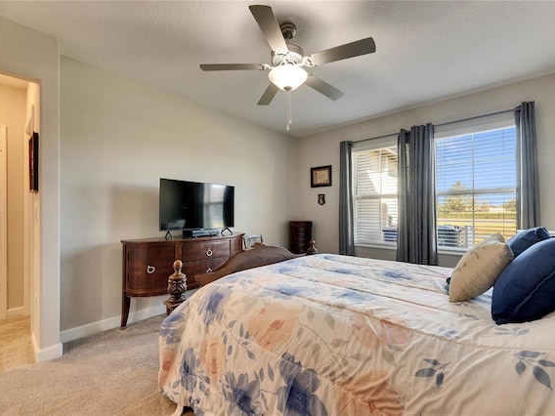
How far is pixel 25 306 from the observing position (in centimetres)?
317

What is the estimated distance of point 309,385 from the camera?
981 millimetres

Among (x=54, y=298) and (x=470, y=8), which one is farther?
(x=54, y=298)

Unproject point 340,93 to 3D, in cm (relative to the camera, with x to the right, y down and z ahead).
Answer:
(57, -102, 233)

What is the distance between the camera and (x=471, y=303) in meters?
1.16

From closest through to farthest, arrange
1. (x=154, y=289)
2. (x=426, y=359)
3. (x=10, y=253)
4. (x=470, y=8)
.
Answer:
(x=426, y=359), (x=470, y=8), (x=154, y=289), (x=10, y=253)

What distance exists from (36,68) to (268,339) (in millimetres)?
2678

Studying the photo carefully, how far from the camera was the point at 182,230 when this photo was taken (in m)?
3.22

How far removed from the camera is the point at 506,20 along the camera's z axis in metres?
1.87

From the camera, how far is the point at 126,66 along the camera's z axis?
2.71 metres

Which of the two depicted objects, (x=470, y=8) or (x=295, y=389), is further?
(x=470, y=8)

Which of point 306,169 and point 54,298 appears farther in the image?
point 306,169

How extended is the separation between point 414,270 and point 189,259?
2144 mm

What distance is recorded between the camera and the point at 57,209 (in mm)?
2270

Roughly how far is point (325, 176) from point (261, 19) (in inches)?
127

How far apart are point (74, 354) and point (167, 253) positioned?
1054 millimetres

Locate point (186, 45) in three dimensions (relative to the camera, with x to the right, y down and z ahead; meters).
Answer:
(-0.77, -1.39, 2.31)

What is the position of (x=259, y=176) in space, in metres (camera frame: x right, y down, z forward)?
(-0.28, -0.52, 4.35)

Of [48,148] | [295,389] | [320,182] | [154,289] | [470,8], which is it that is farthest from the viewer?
[320,182]

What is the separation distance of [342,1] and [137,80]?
2.33 m

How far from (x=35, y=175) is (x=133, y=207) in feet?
2.87

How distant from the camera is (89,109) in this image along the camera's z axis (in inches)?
108

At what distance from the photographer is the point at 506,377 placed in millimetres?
692
